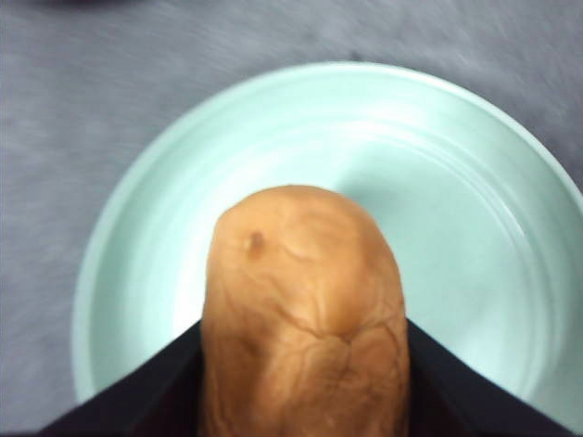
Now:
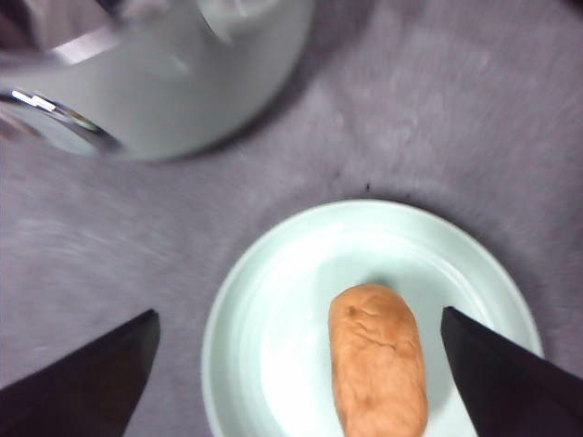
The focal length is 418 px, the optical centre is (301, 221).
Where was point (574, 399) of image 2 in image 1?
on the gripper
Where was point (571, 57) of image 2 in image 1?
out of view
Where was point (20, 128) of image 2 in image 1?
out of view
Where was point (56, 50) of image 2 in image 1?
out of view
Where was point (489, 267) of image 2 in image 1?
[546, 172]
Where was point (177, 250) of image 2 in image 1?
[58, 145]
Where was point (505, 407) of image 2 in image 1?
on the gripper
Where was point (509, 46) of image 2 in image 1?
out of view
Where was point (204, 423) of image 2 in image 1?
hidden
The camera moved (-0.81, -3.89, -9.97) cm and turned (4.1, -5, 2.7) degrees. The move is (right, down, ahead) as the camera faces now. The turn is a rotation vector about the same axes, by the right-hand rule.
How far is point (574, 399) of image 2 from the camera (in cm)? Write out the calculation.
Same point in image 1: it moves with the camera, so can't triangulate
Estimated depth ≈ 7.6 cm
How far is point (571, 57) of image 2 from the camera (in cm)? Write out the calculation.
Same point in image 1: out of view, so can't triangulate
Estimated depth ≈ 28.4 cm
